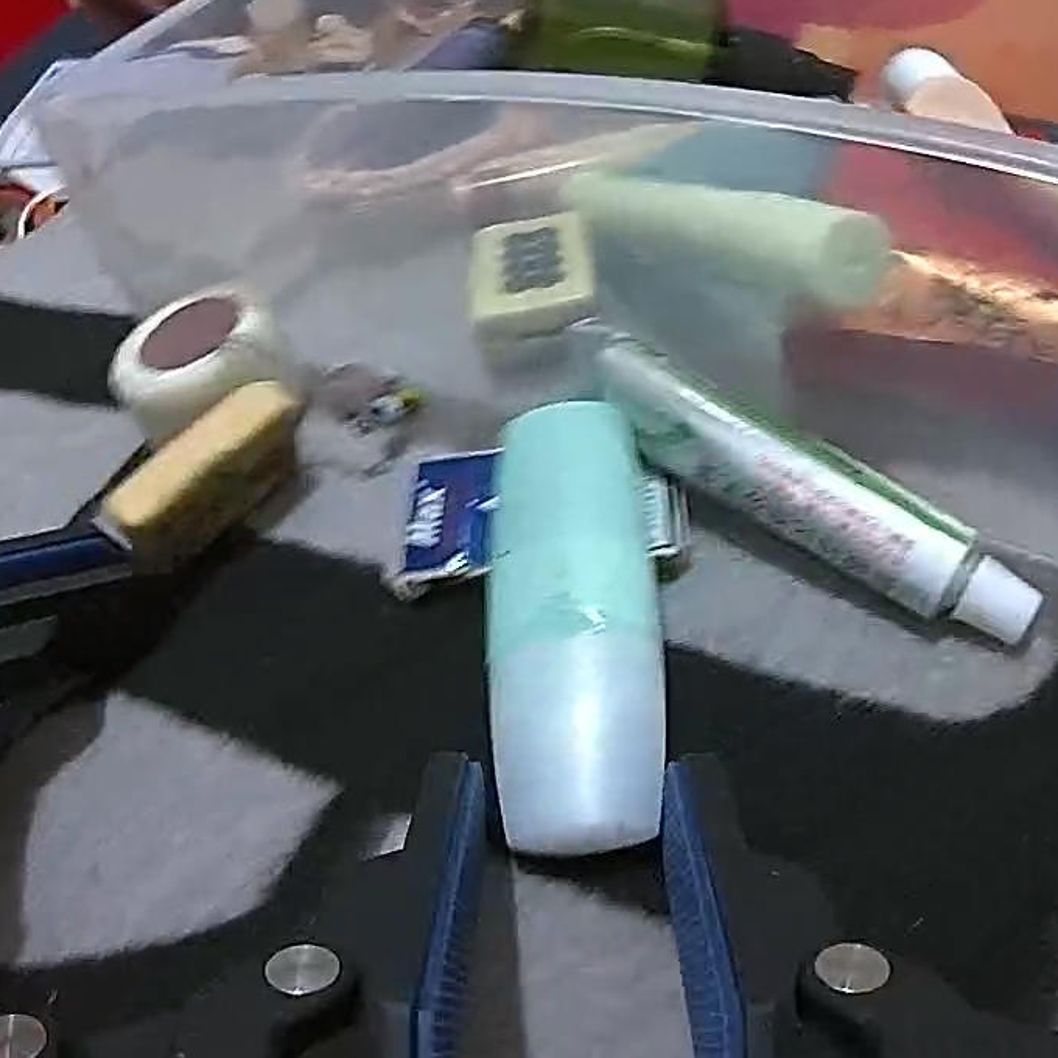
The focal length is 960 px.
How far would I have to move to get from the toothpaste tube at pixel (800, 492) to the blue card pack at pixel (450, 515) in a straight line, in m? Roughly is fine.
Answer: Roughly 0.06 meters in a straight line.
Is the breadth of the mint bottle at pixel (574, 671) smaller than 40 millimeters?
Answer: yes
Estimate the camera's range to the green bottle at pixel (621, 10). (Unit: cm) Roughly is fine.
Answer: About 23 centimeters from the camera.
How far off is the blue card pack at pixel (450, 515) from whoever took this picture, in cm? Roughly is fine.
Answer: It's about 17 centimeters away.
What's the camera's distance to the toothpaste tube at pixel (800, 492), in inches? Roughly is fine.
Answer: Somewhere near 6 inches.
